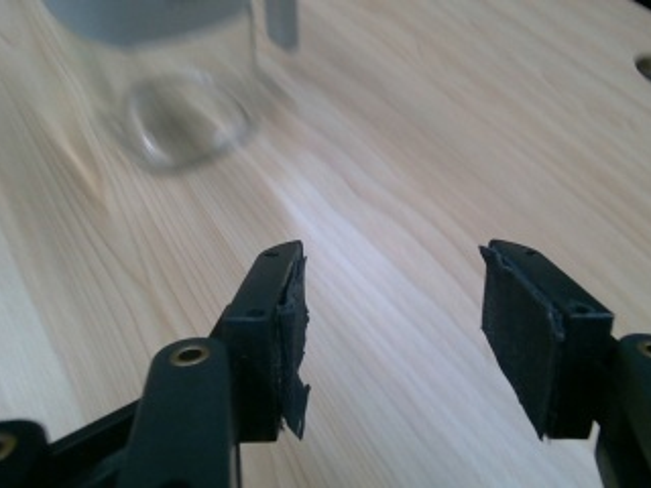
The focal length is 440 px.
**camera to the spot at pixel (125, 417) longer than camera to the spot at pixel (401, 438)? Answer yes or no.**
No

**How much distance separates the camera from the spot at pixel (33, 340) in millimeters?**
Around 174 millimetres

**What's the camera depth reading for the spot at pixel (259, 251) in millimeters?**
Around 204 millimetres

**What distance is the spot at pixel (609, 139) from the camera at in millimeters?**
Around 272 millimetres

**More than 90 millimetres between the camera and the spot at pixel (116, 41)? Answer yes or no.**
Yes

